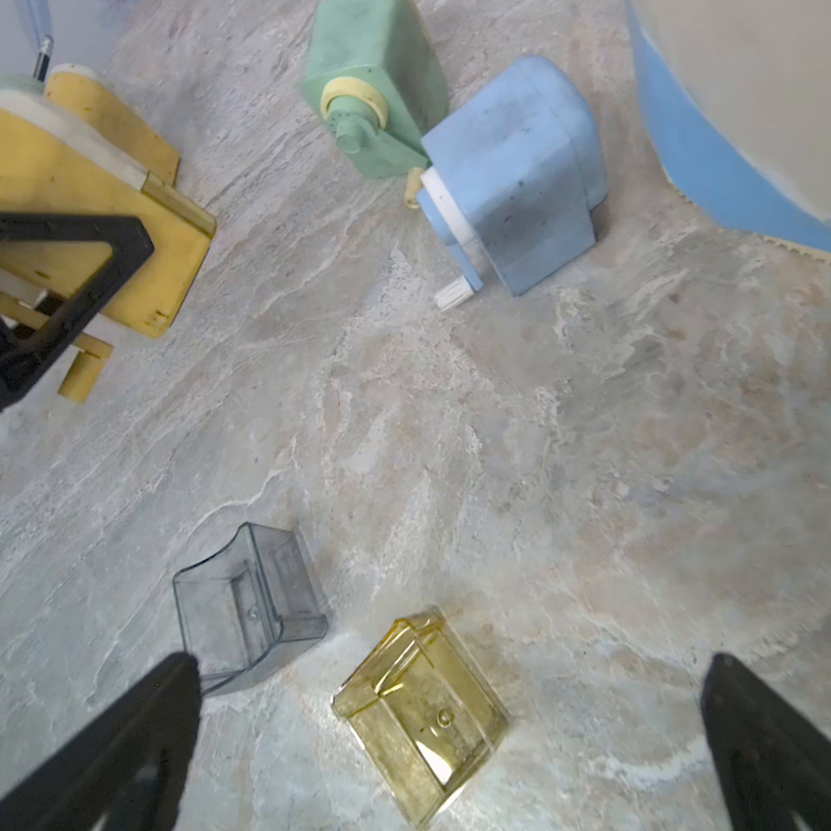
Measured from the fingertips in the gripper frame, the yellow tray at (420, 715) lies 2 cm to the left, 14 cm down and 8 cm forward.
